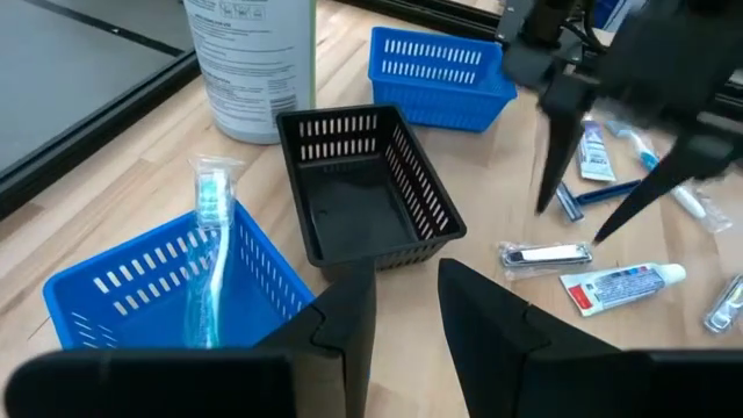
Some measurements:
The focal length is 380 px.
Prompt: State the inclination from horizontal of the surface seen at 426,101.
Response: ~82 degrees

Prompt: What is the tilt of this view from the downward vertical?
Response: ~40 degrees

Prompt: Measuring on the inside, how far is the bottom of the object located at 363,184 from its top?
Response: ~49 mm

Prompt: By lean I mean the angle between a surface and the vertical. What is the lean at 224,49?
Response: ~1 degree

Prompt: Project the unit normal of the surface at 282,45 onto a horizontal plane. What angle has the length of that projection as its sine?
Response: ~90 degrees

